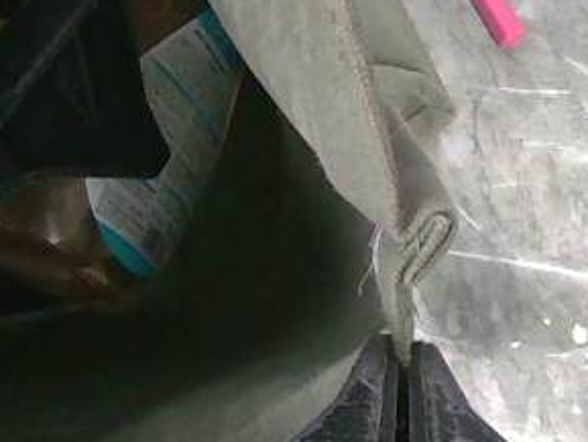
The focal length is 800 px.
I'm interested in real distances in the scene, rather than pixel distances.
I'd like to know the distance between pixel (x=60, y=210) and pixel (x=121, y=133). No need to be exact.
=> 0.03 meters.
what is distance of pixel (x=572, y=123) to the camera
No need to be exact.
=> 0.33 meters.
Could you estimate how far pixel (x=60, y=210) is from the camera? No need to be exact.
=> 0.27 meters.
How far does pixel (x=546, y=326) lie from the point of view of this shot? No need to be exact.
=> 0.34 meters.
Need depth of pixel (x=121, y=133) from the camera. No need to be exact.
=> 0.27 meters.
